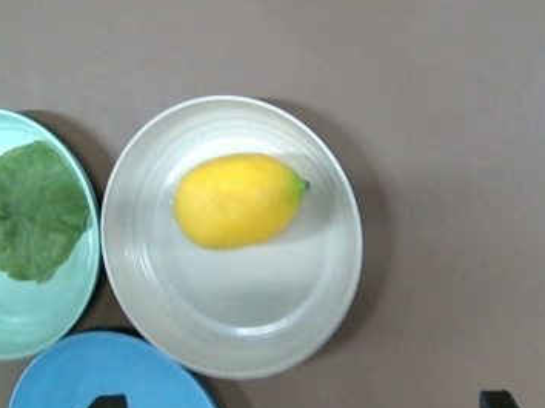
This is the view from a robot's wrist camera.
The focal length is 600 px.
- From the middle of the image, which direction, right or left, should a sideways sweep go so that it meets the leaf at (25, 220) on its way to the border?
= left
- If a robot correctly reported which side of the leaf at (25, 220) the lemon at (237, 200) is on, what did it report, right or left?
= right
